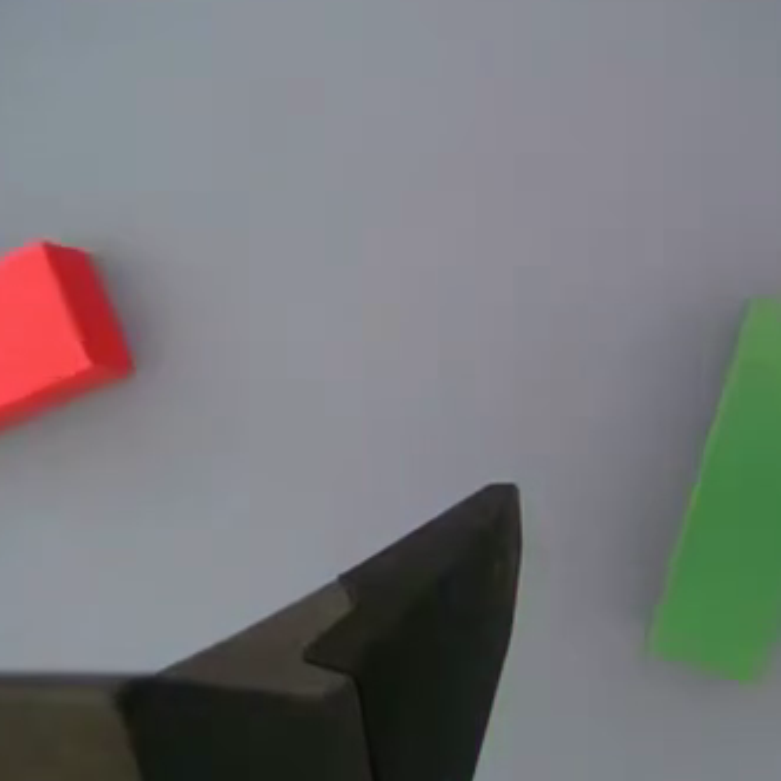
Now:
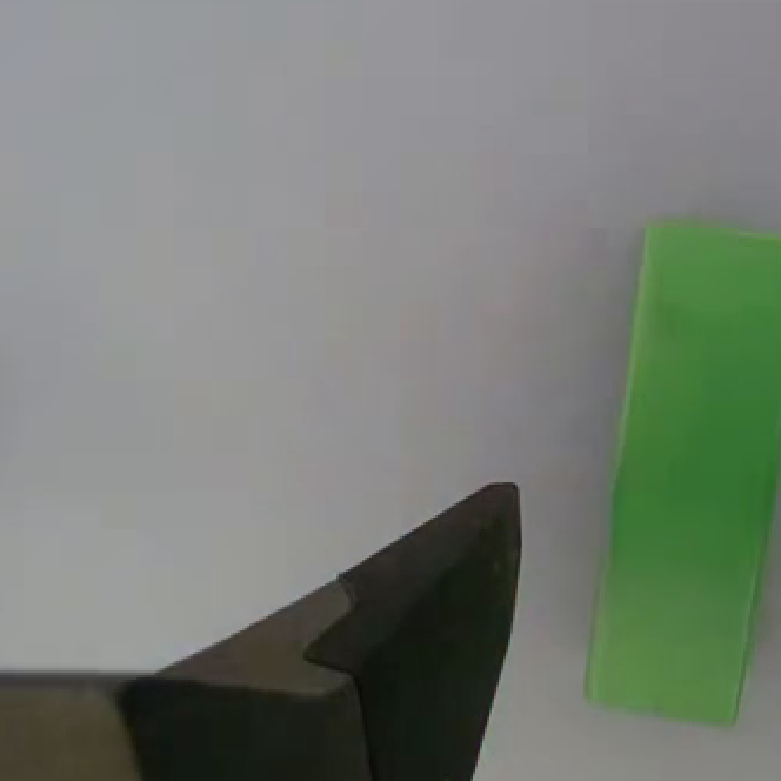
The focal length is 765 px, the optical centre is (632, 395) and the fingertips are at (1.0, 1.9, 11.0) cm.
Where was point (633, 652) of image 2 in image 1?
[692, 610]
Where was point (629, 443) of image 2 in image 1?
[713, 449]
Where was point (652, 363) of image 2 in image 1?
[737, 396]
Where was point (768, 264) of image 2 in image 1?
out of view
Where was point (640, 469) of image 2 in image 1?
[719, 469]
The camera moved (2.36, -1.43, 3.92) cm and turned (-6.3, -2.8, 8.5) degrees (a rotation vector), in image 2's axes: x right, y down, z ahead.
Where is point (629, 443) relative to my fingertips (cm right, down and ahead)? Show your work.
In image 1: (713, 449)
Lens distortion: small
With the camera's turn undone = (713, 449) rotated by (6.3, 2.8, -8.5) degrees = (752, 350)
Disparity in x = 752 - 629 = 123 px
Pixels from centre = 752 - 632 = 120 px
Depth = (focal length * move right - pixels from centre * move ahead) / disparity = (765 * 2.36 - 120 * 3.92) / 123 = (1805.4 - 470.4) / 123 = 1335 / 123 = 10.9 cm
Right of the camera = (x - centre x) * depth / focal length = (629 - 632) * 10.9 / 765 = 0.0 cm
Down from the camera = (y - centre y) * depth / focal length = (443 - 395) * 10.9 / 765 = 0.7 cm
Offset = (right, down, depth) - fingertips = (0.0, 0.7, 10.9) - (1.0, 1.9, 11.0) = (-1.0, -1.2, -0.1) cm
If I closed now, would that point be between the fingertips? maybe
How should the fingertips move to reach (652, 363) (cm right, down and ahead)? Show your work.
In image 1: (737, 396)
Lens distortion: small
With the camera's turn undone = (737, 396) rotated by (6.3, 2.8, -8.5) degrees = (769, 293)
Disparity in x = 769 - 652 = 117 px
Pixels from centre = 769 - 632 = 137 px
Depth = (focal length * move right - pixels from centre * move ahead) / disparity = (765 * 2.36 - 137 * 3.92) / 117 = (1805.4 - 537.04) / 117 = 1268.36 / 117 = 10.8 cm
Right of the camera = (x - centre x) * depth / focal length = (652 - 632) * 10.8 / 765 = 0.3 cm
Down from the camera = (y - centre y) * depth / focal length = (363 - 395) * 10.8 / 765 = -0.5 cm
Offset = (right, down, depth) - fingertips = (0.3, -0.5, 10.8) - (1.0, 1.9, 11.0) = (-0.7, -2.4, -0.2) cm
If I closed now, would that point be between the fingertips? no
